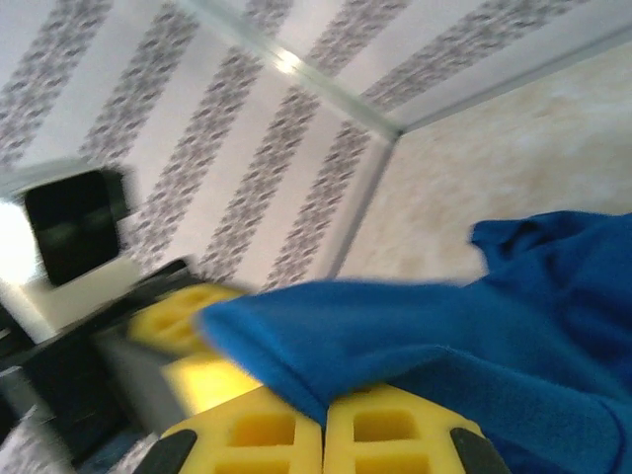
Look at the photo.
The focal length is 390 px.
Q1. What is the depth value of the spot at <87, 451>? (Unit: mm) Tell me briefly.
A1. The estimated depth of the spot at <87, 451> from the camera is 154 millimeters.

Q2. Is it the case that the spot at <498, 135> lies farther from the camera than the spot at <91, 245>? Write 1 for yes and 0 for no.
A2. 1

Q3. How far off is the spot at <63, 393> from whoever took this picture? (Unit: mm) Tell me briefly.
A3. The distance between the lens and the spot at <63, 393> is 146 millimeters.

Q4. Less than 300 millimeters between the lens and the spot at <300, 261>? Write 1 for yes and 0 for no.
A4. 0

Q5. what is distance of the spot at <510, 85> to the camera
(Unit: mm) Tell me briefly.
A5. Seen from the camera, the spot at <510, 85> lies at a depth of 545 millimeters.

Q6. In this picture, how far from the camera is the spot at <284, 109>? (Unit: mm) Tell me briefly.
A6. From the viewpoint of this photo, the spot at <284, 109> is 784 millimeters away.

